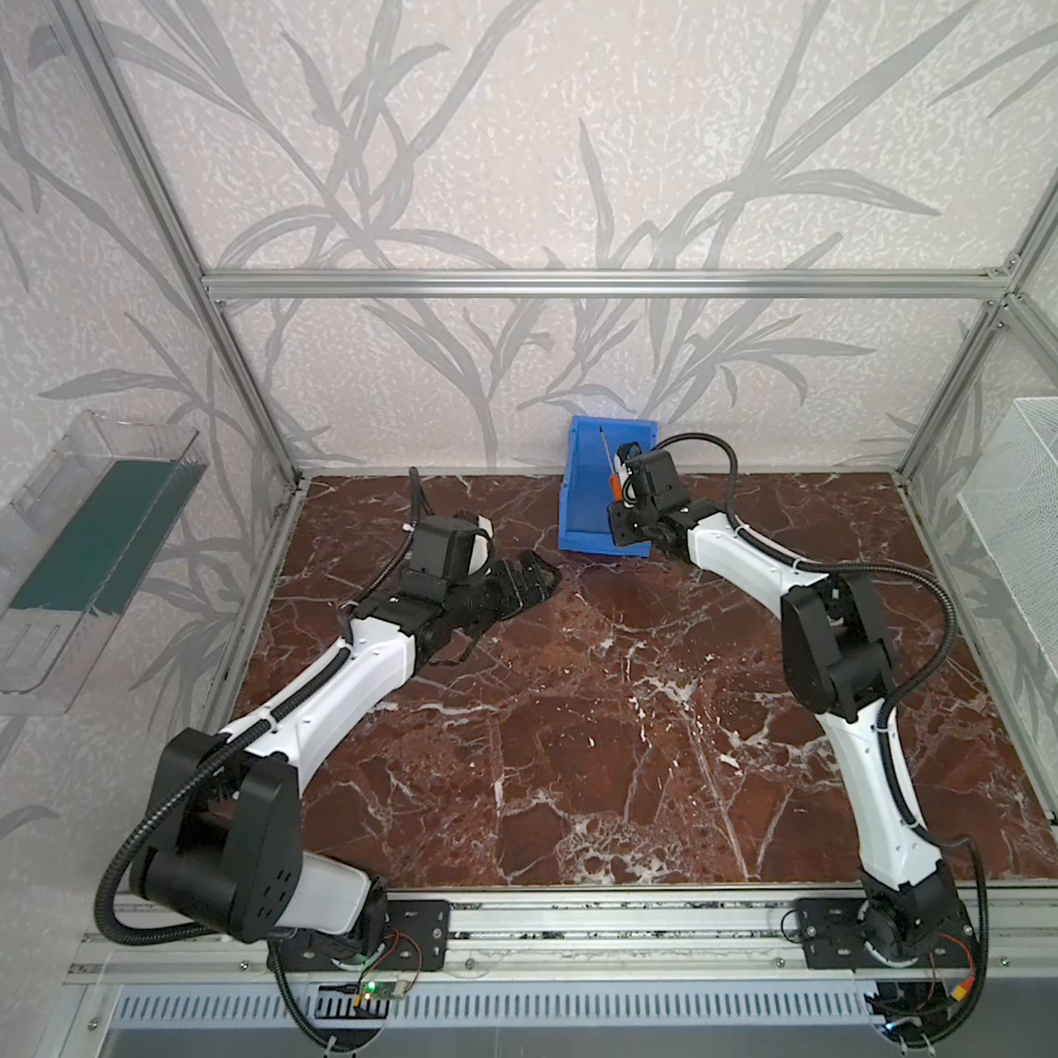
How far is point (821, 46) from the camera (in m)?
0.76
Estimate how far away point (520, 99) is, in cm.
80.0
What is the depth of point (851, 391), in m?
1.16
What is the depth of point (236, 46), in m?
0.75
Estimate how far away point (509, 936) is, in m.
0.77
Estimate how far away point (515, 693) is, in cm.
95.6
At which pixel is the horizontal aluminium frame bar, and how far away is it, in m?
(216, 284), 0.955 m
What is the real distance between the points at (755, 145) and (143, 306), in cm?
83.5
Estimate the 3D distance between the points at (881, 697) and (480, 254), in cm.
78.4
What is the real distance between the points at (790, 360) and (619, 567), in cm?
45.6
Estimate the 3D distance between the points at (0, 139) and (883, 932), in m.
1.20
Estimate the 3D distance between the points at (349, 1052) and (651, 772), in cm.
45.3
